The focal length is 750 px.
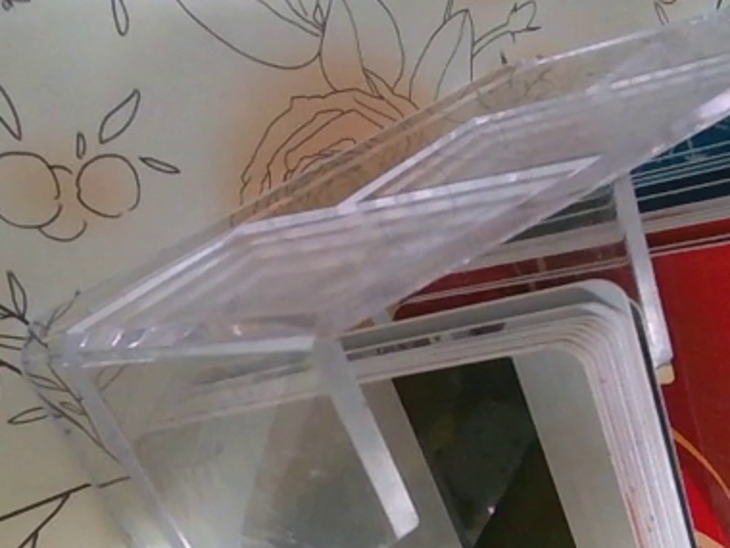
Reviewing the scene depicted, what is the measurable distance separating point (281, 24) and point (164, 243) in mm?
36

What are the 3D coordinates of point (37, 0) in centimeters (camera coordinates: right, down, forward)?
(-3.9, -3.3, 9.1)

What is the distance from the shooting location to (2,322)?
0.294ft

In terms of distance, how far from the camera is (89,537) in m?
0.097

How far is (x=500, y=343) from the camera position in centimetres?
7.3

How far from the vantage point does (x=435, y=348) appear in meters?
0.076

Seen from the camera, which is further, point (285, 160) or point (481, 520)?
point (285, 160)

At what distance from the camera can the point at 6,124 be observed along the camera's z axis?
0.089 metres

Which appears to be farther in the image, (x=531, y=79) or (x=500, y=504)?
(x=531, y=79)

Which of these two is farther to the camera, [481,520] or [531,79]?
[531,79]

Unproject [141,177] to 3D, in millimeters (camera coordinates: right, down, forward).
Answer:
(-29, -13, 99)

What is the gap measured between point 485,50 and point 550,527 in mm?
83

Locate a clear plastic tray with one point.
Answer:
[438,197]

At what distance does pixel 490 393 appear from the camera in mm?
75

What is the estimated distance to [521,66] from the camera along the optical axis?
0.445 ft

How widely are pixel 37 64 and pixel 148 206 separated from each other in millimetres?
21

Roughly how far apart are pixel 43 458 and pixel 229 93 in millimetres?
55

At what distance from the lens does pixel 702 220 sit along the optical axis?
3.07 inches
